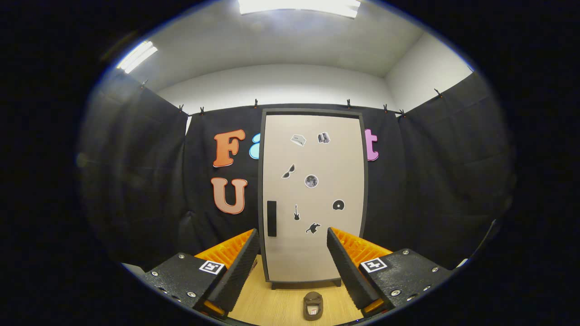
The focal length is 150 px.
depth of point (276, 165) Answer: 47 cm.
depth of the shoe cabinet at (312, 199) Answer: 45 cm.
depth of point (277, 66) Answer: 155 cm.
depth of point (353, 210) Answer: 45 cm.
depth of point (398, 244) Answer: 89 cm.
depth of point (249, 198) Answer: 98 cm.
